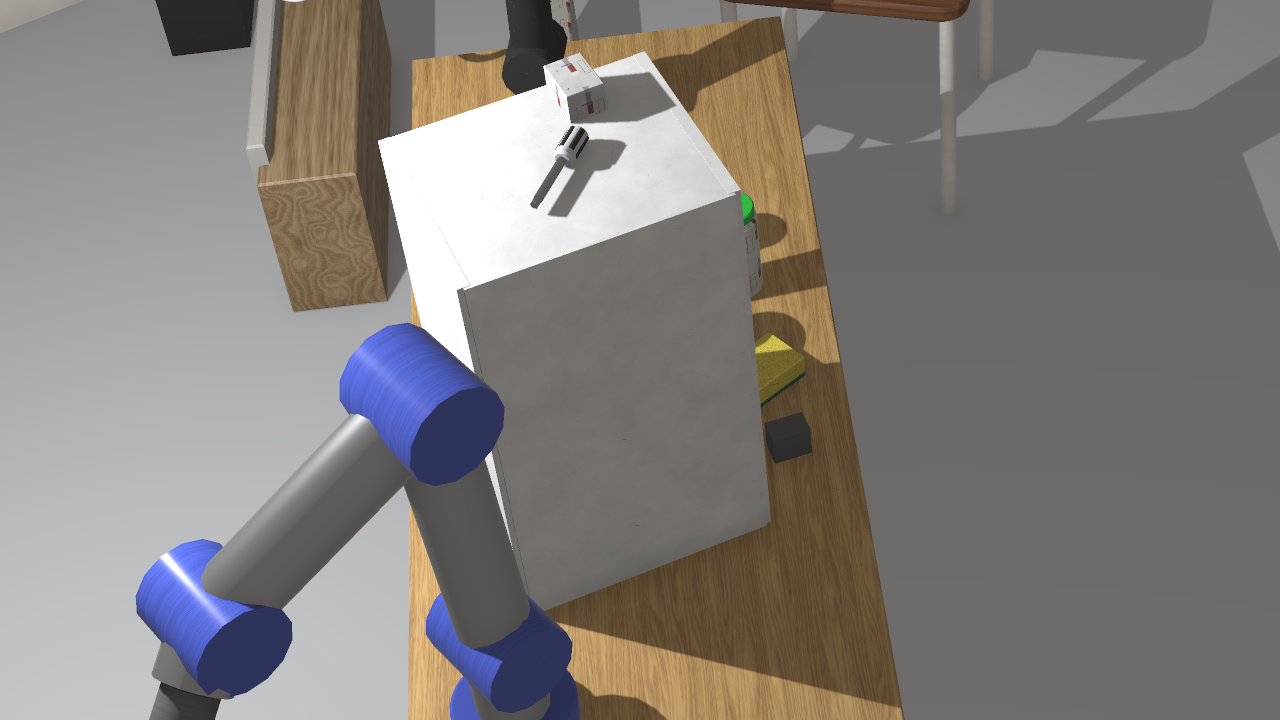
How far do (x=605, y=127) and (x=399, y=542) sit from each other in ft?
4.753

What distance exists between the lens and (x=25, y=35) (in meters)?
4.824

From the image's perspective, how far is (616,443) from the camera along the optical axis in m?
2.540

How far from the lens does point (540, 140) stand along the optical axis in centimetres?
245.4

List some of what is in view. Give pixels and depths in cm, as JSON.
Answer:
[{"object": "box", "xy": [575, 87], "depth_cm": 245.1}]

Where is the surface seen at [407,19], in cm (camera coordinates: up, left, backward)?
(69.4, 47.4, -473.1)

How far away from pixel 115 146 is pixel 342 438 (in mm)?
2517

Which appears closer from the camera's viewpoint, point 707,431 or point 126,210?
point 707,431

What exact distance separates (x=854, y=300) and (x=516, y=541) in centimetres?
156.8

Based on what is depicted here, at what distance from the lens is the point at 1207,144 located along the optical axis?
4227mm

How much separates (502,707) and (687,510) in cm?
35.6

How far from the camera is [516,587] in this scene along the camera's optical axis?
2.383 m

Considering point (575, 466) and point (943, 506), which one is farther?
point (943, 506)

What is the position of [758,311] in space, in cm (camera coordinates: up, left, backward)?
(6.2, -15.2, -298.7)

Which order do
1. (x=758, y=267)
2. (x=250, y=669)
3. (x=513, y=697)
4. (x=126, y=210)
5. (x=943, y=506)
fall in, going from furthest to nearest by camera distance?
(x=126, y=210)
(x=943, y=506)
(x=758, y=267)
(x=513, y=697)
(x=250, y=669)

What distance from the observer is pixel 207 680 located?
2242 mm

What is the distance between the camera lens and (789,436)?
2.776 metres

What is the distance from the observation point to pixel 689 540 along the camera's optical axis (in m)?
2.699
